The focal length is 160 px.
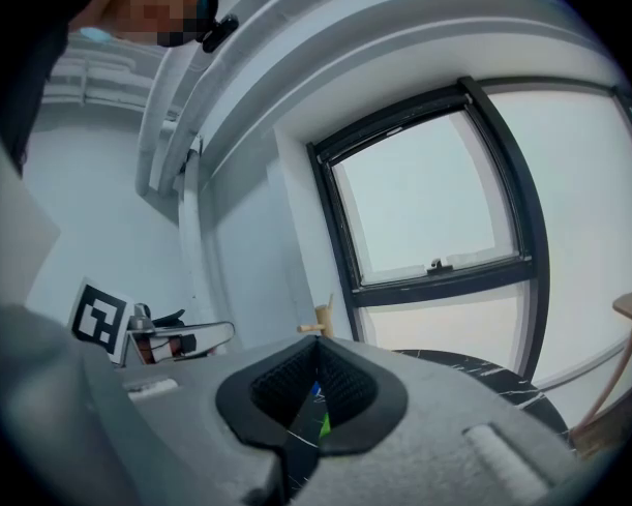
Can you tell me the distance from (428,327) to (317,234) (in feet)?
2.40

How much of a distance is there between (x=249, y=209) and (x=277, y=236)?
0.26m

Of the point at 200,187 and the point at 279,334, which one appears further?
the point at 200,187

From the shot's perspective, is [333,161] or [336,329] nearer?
[336,329]

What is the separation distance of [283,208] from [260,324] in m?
0.65

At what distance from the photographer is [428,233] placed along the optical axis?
0.64 meters

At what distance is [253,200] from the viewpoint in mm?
742

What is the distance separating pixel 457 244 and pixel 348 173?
2.212ft

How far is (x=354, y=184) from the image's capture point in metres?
0.81

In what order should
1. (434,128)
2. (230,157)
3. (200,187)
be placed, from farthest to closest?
(200,187) > (230,157) > (434,128)

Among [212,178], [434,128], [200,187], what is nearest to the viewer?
[434,128]

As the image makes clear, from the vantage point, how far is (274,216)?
0.66m

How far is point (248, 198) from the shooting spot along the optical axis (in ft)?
2.51

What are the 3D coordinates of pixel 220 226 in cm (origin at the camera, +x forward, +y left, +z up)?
(97.8, 65.9, 18.8)

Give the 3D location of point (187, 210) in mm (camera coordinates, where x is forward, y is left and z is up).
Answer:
(782, 784, 262)

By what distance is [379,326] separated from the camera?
786mm

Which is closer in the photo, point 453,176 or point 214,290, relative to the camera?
point 453,176

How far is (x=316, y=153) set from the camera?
0.82 metres

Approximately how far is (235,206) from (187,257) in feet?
1.39

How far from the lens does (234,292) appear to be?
946 millimetres

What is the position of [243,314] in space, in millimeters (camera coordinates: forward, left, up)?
(906, 464, -389)

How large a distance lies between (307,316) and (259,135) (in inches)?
36.71

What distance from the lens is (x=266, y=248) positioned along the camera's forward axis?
711 mm
